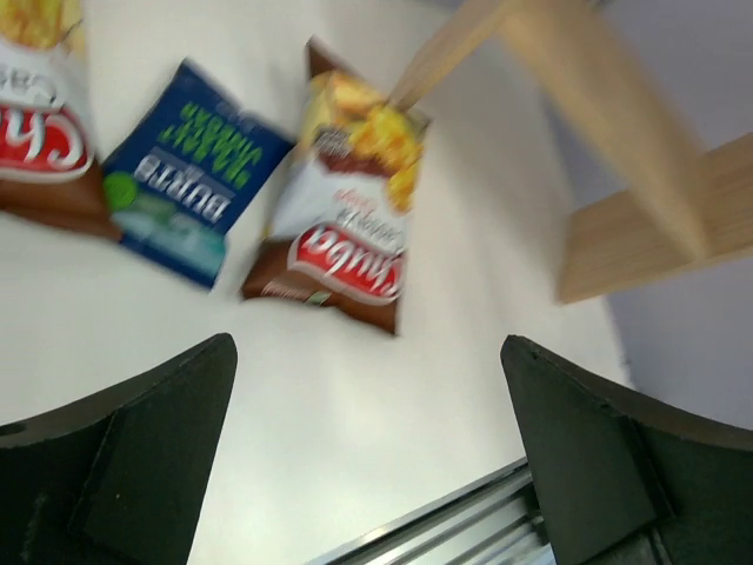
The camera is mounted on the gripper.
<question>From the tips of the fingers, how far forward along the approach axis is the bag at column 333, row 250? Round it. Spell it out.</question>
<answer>Twenty-two centimetres</answer>
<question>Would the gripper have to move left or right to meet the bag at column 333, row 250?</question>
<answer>Left</answer>
